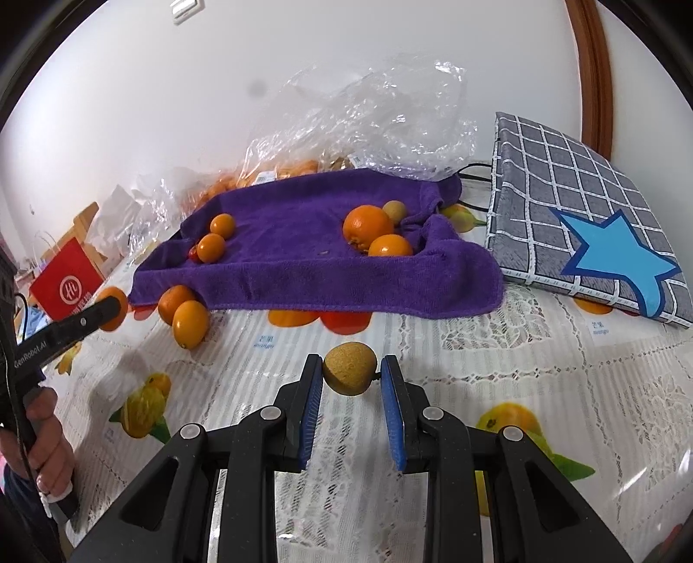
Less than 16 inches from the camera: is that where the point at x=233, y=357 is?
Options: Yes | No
Yes
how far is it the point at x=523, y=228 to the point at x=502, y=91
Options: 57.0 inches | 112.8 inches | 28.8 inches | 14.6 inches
14.6 inches
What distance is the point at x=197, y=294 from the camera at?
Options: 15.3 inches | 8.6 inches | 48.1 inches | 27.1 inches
8.6 inches
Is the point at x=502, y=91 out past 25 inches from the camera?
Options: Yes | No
No
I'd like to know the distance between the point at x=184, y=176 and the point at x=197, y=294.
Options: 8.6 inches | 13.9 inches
13.9 inches
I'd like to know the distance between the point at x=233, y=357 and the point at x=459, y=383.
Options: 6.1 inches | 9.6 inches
6.1 inches
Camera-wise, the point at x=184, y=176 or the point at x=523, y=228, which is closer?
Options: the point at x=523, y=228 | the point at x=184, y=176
the point at x=523, y=228
